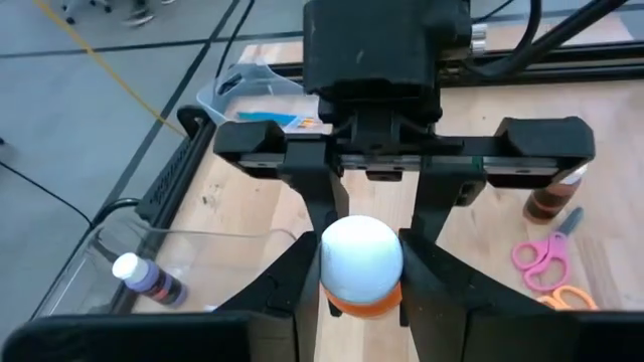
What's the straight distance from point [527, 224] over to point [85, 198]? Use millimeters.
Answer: I get 2147 millimeters.
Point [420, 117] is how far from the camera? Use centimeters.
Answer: That's 16.0 centimeters.
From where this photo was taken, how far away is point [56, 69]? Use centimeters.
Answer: I'd estimate 289.0 centimeters.
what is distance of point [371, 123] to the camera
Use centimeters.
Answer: Approximately 16.0 centimeters.
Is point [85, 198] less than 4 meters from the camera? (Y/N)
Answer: Y.
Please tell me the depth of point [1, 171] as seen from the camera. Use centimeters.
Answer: 213.7 centimeters from the camera.
